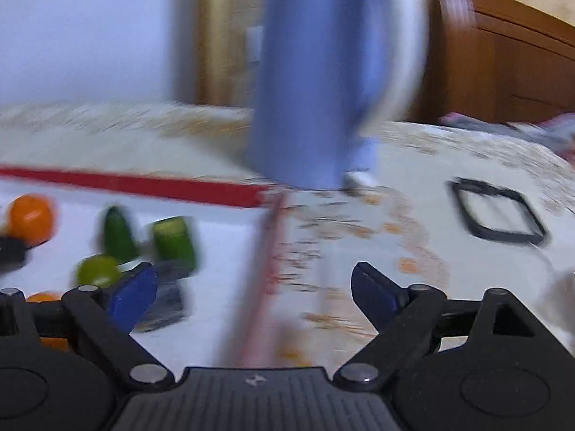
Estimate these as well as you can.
1. Quick question, how long is the dark green fruit near (119, 244)? A rough figure will do. Use a full sentence.
End to end, the dark green fruit near (119, 244) spans about 38 millimeters.
2. Roughly how far is the tall blue kettle near (345, 17) from the dark green fruit near (119, 244) in the actual scene? A rough figure will do. Use a full sentence.
A straight line from the tall blue kettle near (345, 17) to the dark green fruit near (119, 244) would be 263 millimeters long.
3. Find which of the tall blue kettle and the dark green fruit near (119, 244) lies farther from the camera. Use a full sentence.
Looking at the tall blue kettle and the dark green fruit near (119, 244), the one further back is the tall blue kettle.
4. Say the depth of the smaller orange near (31, 214). A rough figure will do. Use a full sentence.
The range from the camera to the smaller orange near (31, 214) is 235 millimeters.
